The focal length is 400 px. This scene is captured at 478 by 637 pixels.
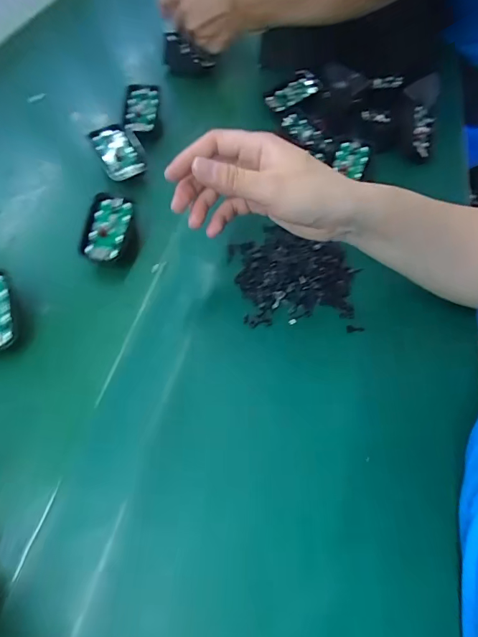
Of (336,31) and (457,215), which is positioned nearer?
(457,215)

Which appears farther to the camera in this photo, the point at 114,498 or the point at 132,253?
the point at 132,253

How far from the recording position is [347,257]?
396 millimetres

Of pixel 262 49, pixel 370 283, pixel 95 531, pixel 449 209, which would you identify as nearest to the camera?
pixel 95 531

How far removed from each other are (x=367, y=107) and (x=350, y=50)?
9.9cm

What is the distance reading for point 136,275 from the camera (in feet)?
1.356

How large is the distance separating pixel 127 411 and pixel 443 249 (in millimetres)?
286

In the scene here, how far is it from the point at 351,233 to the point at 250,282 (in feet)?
0.352

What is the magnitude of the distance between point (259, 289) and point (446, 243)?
0.514ft

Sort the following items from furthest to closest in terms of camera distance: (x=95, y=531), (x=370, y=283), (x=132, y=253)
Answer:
1. (x=132, y=253)
2. (x=370, y=283)
3. (x=95, y=531)

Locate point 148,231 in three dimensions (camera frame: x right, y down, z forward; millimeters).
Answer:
(-100, -96, 443)

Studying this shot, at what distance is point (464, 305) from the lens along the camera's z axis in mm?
353

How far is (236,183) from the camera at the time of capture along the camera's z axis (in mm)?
279

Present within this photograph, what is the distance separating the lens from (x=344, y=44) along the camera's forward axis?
51.7 cm

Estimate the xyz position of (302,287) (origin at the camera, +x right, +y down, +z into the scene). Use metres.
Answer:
(0.058, -0.029, 0.370)

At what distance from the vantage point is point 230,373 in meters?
0.358

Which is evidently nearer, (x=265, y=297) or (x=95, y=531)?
(x=95, y=531)

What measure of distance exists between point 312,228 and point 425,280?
0.110 m

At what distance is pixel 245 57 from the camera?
0.551 m

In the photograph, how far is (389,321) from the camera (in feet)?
1.192

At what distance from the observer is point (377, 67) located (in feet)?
1.914

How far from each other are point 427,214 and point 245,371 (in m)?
0.192

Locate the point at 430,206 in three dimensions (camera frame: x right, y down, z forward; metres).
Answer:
(0.144, -0.084, 0.302)
